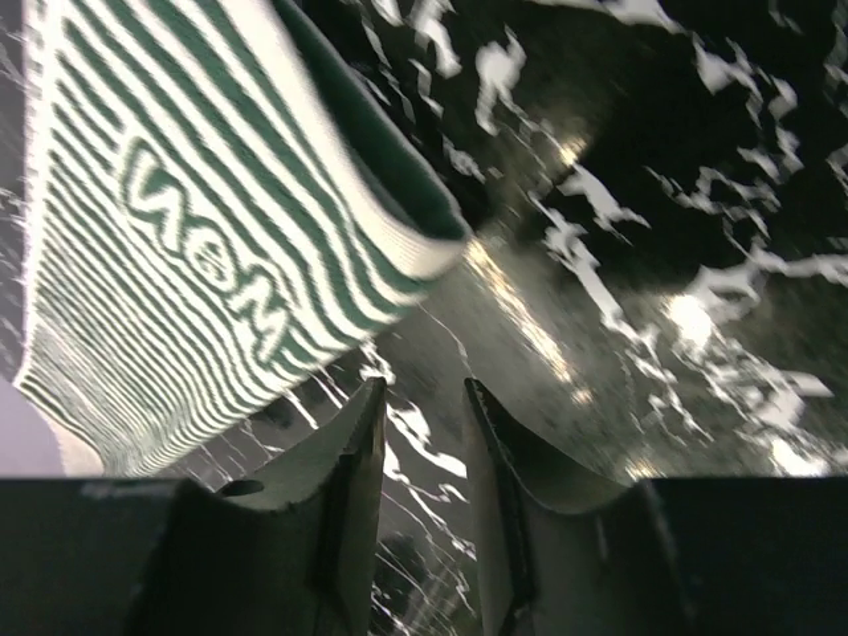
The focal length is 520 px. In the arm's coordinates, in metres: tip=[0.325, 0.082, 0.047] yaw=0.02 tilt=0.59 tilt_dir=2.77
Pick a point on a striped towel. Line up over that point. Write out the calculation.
Striped towel: pixel (236, 219)
Going straight down, the gripper lands at: (484, 320)
Gap right in the picture ≈ -0.104 m
Gap up in the picture ≈ 0.015 m
Picture right, in the arm's axes = (cos(yaw), sin(yaw)) = (cos(0.02), sin(0.02)) = (1.000, 0.020)
Picture up, in the arm's axes = (-sin(yaw), cos(yaw)) = (-0.020, 1.000)
Move = gap right × picture right + gap up × picture up = -0.104 × (1.000, 0.020) + 0.015 × (-0.020, 1.000) = (-0.104, 0.013) m
Target = tip + move = (0.325, 0.082) + (-0.104, 0.013) = (0.221, 0.095) m
Length of the move = √((-0.104)² + 0.013²) = 0.105 m
Lined up to begin with (within 0.02 m)? 0.105 ≥ 0.02, so no
